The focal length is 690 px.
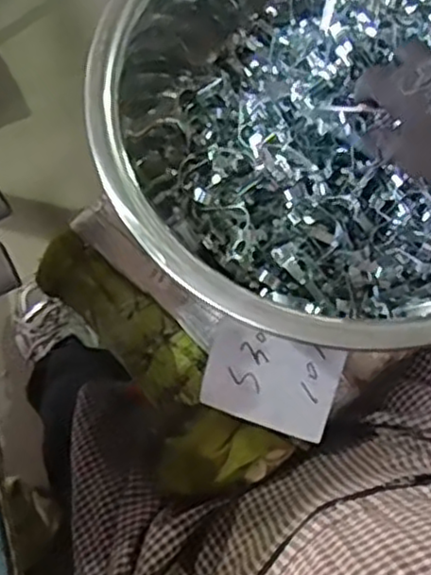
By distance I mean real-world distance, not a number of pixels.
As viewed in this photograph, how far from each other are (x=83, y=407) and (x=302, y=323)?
30.4cm

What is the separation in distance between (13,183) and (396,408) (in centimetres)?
88.8

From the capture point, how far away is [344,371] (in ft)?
1.76

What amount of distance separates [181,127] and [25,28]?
0.92m

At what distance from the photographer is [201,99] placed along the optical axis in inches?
22.47

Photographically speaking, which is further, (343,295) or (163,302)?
(163,302)

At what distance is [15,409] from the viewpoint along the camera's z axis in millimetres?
1156

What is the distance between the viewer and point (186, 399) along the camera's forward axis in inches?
21.06

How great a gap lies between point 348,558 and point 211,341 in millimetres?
216

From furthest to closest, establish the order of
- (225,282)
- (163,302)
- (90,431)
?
1. (90,431)
2. (163,302)
3. (225,282)

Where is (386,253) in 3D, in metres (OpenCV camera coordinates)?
(0.127, -0.025, 0.506)

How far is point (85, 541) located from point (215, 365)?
0.18m

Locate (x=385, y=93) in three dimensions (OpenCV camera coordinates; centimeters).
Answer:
(11.2, -12.7, 44.9)

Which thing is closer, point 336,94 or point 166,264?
point 166,264

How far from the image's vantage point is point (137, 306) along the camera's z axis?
560mm

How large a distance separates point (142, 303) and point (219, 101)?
17.5 centimetres

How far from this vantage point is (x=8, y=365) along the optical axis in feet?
3.84

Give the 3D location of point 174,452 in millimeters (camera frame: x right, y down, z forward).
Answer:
(-31, 128, 540)

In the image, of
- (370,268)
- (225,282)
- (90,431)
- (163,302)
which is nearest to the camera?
(225,282)

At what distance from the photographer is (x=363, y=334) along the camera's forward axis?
42.8 cm

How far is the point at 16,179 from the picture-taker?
48.81 inches

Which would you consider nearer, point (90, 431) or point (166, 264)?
point (166, 264)

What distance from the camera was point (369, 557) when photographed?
35.2 cm
